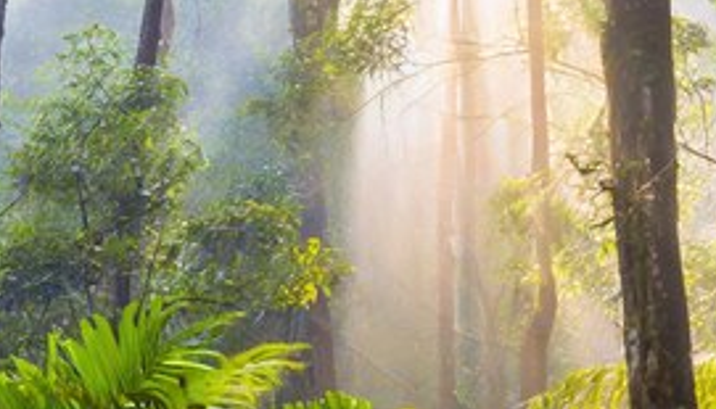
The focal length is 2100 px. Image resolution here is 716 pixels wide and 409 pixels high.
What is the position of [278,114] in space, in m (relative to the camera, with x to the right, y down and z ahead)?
(-0.83, -0.94, 21.95)

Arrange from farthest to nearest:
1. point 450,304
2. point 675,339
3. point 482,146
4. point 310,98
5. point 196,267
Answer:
1. point 482,146
2. point 450,304
3. point 310,98
4. point 196,267
5. point 675,339

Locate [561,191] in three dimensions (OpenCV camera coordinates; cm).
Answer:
(187, -12, 1935)

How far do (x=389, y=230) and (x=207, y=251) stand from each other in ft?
60.5

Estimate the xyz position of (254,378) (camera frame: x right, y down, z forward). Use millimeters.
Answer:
(-272, 461, 5541)

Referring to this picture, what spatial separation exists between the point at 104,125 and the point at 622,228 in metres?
11.4

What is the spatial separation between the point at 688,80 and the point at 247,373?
12853mm

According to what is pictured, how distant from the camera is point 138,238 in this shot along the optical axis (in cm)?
1787

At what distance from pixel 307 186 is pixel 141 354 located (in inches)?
783

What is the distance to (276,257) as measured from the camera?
1729 cm

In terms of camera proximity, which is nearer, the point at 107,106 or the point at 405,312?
the point at 107,106

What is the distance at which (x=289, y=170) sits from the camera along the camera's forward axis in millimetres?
28109

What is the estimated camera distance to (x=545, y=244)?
61.1 ft

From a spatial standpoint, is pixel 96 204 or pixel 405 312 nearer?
pixel 96 204

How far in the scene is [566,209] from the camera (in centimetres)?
1807

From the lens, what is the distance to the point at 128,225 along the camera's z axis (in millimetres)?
17872

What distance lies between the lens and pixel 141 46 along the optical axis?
19799 millimetres

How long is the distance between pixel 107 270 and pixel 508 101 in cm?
1649

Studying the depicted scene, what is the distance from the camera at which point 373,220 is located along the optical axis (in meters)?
35.9

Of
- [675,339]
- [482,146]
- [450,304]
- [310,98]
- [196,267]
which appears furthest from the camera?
[482,146]

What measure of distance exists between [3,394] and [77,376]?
9.1 inches

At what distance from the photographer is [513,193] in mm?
18087

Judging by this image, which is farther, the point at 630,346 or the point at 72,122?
the point at 72,122
